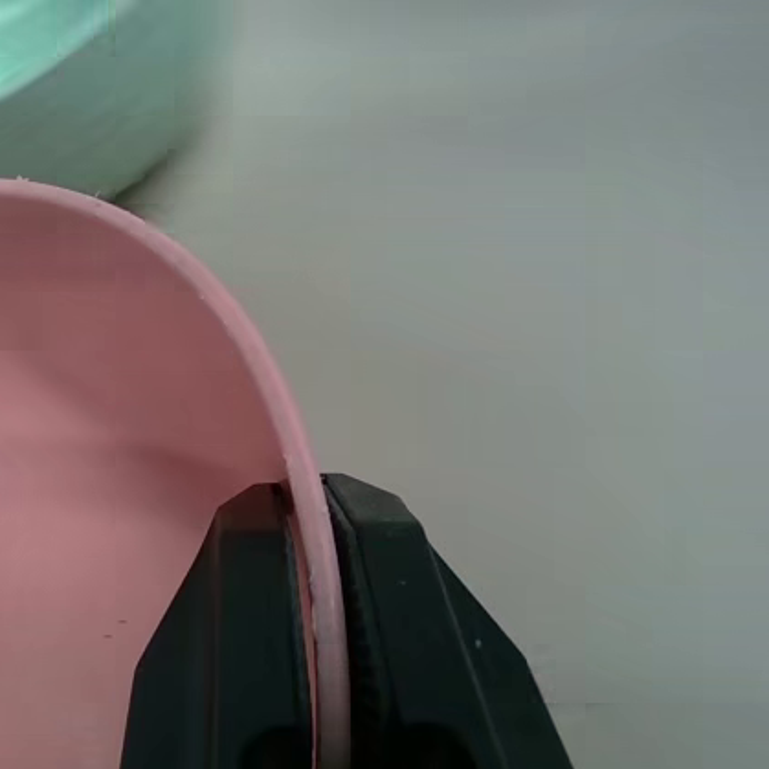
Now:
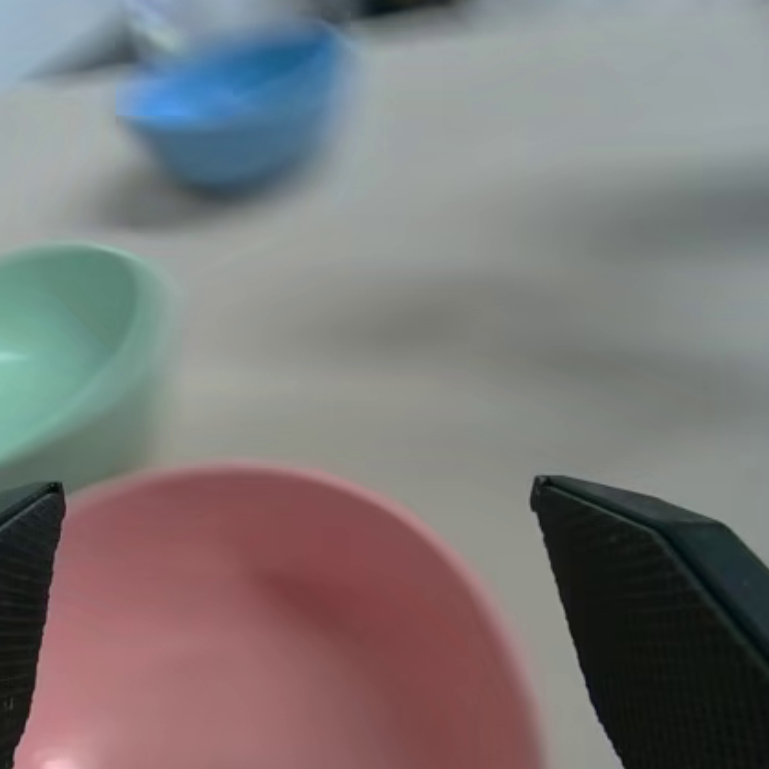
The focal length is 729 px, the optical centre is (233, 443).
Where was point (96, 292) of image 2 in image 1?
out of view
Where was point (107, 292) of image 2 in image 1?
out of view
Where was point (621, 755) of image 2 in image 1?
on the gripper
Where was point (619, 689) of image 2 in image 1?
on the gripper
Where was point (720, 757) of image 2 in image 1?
on the gripper
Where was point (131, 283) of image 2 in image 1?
out of view
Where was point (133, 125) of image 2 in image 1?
out of view
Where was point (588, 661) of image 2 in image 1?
on the gripper
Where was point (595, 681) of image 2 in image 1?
on the gripper
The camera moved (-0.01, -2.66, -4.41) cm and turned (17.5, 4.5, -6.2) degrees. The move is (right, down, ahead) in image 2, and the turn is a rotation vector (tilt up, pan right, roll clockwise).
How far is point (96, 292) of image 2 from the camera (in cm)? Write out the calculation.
Match in image 1: out of view, so can't triangulate
Depth by eye ≈ 29.2 cm
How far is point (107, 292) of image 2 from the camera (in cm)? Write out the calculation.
Match in image 1: out of view, so can't triangulate
Depth by eye ≈ 28.7 cm
